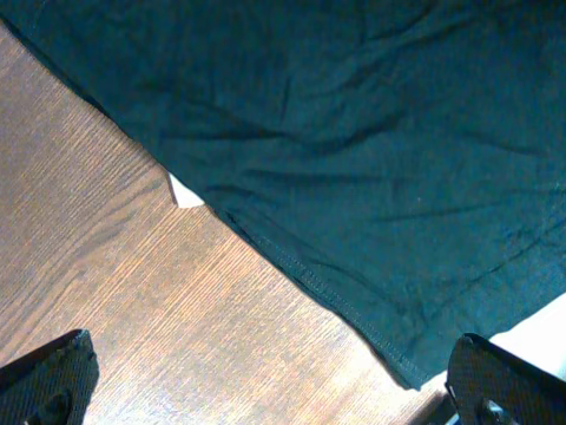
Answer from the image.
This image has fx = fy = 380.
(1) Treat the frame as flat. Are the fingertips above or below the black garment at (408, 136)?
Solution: Below
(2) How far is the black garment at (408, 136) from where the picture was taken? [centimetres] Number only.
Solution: 31
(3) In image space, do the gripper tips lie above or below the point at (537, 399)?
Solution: Above
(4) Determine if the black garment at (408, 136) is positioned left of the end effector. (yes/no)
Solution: No
